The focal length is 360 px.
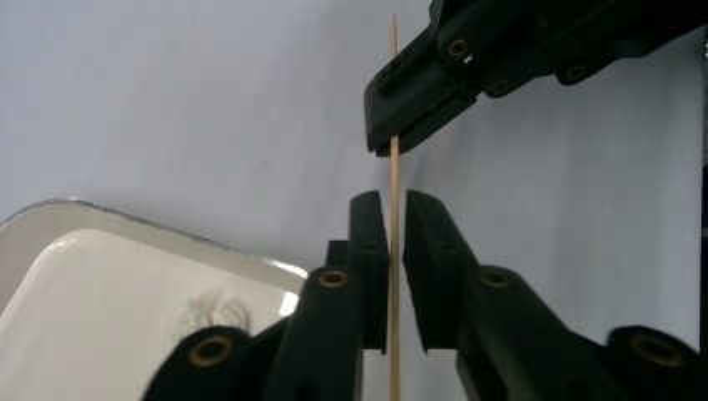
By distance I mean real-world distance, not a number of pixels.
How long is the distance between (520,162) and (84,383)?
0.203 m

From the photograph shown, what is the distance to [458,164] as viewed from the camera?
16.6 cm

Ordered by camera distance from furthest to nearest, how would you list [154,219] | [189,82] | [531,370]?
[189,82]
[154,219]
[531,370]

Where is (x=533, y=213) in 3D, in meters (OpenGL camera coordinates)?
(0.078, -0.005, -0.158)

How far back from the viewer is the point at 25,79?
191 mm

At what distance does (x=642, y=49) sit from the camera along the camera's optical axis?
0.108m

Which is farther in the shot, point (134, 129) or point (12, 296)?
point (134, 129)

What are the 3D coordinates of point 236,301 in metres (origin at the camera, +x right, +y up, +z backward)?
(-0.048, -0.041, -0.148)

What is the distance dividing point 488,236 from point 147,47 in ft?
0.658

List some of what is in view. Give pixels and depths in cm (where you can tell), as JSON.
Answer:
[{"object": "thin skewer", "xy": [394, 172]}, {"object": "tray", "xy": [92, 283], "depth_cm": 15.2}]

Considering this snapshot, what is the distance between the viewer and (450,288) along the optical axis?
0.071 metres

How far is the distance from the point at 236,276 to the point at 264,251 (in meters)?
0.015

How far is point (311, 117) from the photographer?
0.177 meters

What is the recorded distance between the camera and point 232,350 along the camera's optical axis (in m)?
0.056

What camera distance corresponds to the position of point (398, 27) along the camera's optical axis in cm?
19.4

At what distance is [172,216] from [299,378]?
0.139 meters

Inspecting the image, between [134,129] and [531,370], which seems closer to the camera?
[531,370]

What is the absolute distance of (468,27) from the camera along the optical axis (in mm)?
99
